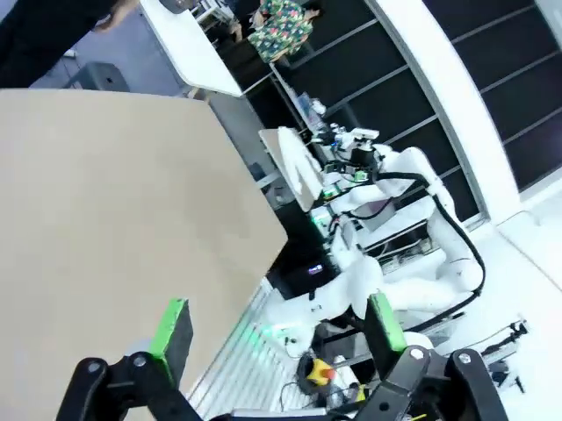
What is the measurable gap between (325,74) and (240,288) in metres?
3.86

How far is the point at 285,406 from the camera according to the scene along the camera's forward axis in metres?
0.88

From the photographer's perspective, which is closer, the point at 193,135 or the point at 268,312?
the point at 193,135

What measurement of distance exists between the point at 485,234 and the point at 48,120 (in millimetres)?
4620

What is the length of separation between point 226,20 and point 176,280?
344.7 cm

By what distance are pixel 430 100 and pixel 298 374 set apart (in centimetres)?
377.1

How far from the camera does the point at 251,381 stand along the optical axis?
81.4 centimetres

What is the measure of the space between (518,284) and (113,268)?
11.507 feet

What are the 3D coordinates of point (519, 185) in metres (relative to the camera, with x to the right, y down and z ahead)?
(3.314, -0.424, 3.517)

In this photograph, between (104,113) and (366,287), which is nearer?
(104,113)

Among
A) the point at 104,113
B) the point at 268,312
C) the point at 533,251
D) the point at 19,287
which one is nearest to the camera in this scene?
the point at 19,287

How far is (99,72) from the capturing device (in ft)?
4.31

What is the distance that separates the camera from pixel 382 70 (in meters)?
3.70

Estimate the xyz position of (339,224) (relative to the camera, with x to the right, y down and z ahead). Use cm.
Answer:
(46.7, 6.3, 247.0)

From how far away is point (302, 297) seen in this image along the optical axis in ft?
3.37

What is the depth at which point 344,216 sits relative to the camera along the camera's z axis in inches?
105.80

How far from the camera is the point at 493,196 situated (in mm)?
3601

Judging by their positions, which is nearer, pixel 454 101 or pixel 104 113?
pixel 104 113

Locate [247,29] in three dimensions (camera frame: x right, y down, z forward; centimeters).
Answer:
(-39.0, -223.9, 335.5)

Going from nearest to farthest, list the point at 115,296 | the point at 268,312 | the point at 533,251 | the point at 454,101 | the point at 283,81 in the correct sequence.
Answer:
1. the point at 115,296
2. the point at 268,312
3. the point at 533,251
4. the point at 454,101
5. the point at 283,81

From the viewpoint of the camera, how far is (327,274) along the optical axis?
111.73 inches

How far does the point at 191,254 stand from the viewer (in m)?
0.64

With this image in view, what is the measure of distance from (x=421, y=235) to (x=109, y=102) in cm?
477.6
